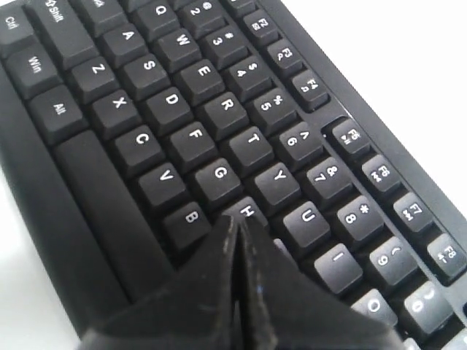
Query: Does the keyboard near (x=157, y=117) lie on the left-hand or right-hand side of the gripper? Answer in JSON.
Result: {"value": "left"}
